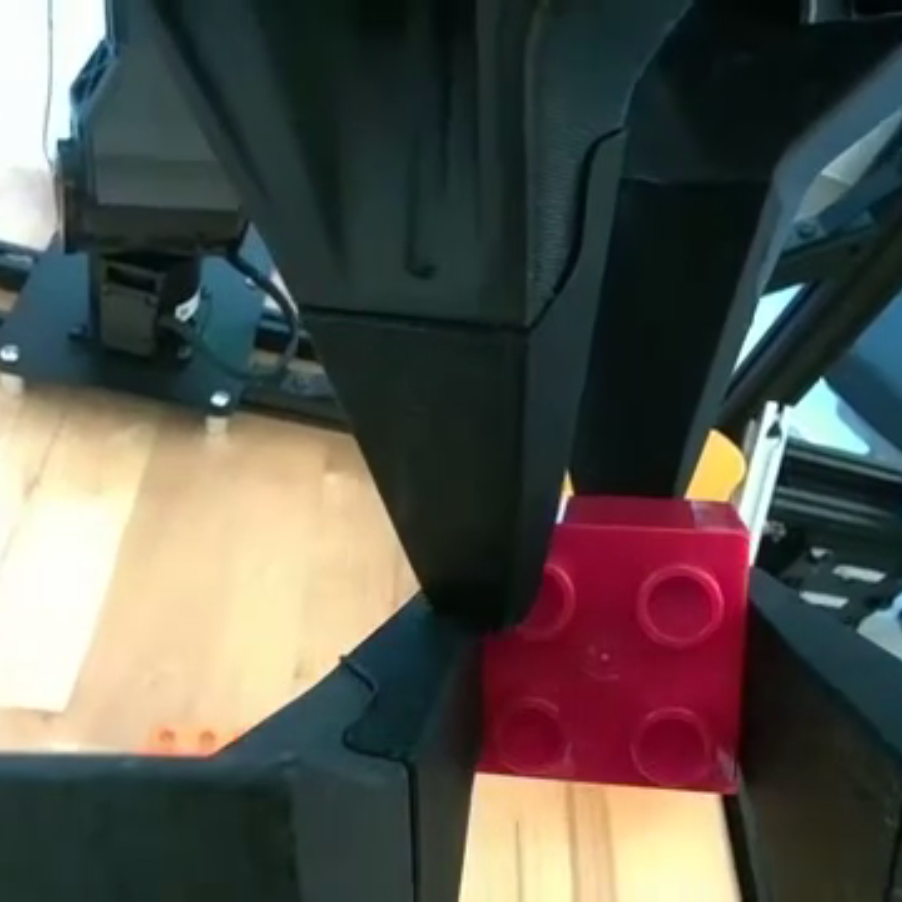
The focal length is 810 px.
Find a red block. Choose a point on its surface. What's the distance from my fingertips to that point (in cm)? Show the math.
Where the fingertips would meet: at (601, 601), depth ≈ 11.0 cm
Red block: at (612, 642), depth ≈ 9.2 cm
Forward = object depth - fingertip depth = 9.2 - 11.0 = -1.8 cm
Right of the fingertips ≈ 0.0 cm
Down from the fingertips ≈ 0.2 cm
Total distance = sqrt(forward^2 + right^2 + down^2) = sqrt((-1.8)^2 + 0.0^2 + 0.2^2) = 1.8 cm
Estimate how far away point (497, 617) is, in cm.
9.0
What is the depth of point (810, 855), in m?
0.075
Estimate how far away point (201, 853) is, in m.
0.036
